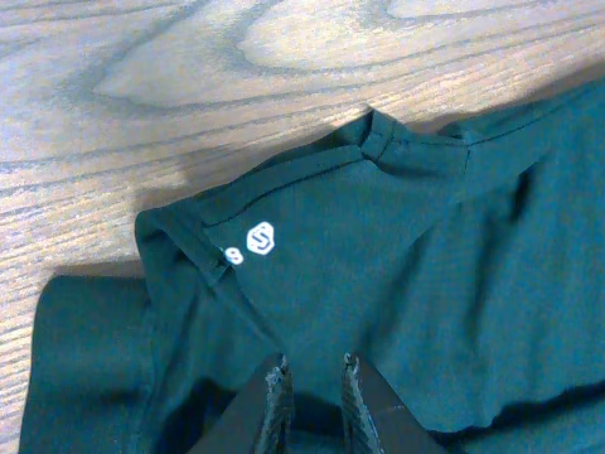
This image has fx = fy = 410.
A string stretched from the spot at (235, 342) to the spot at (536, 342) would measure two hundred millimetres.
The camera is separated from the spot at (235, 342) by two hundred twenty-nine millimetres.
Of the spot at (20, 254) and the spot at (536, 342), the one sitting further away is the spot at (536, 342).
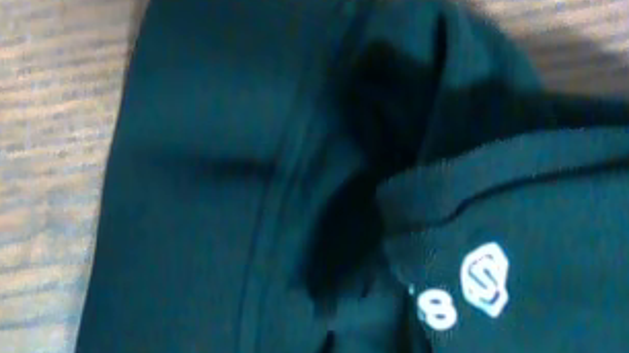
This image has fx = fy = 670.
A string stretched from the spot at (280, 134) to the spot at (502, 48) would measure seventy-five millimetres.
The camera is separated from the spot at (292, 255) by two hundred twenty-six millimetres.
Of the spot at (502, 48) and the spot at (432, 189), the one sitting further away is the spot at (502, 48).
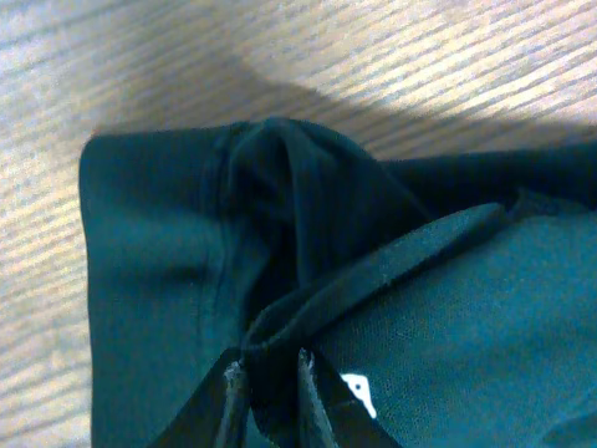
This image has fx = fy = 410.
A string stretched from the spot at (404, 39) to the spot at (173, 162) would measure one hundred sixteen millimetres.
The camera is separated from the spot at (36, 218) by one hundred eighty-one millimetres.
